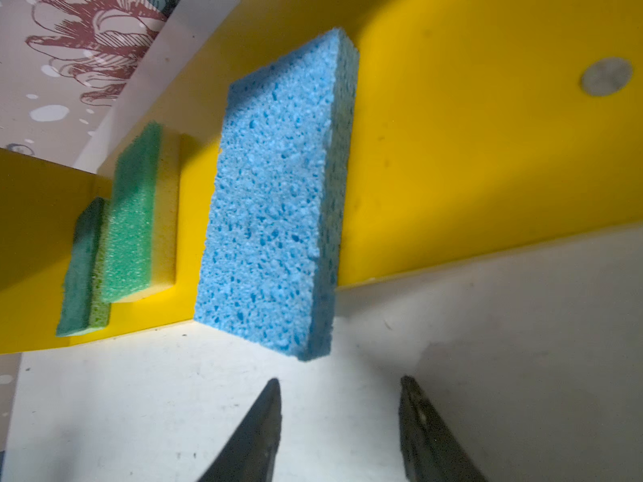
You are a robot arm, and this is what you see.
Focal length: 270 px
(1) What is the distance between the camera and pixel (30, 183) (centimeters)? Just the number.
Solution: 31.5
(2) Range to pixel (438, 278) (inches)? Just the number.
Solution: 3.8
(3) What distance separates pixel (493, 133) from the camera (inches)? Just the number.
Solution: 3.1
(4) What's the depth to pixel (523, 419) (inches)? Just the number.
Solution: 3.0
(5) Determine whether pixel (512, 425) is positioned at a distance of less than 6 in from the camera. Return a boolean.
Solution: true
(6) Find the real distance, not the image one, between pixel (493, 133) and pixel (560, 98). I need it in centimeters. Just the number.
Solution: 1.7
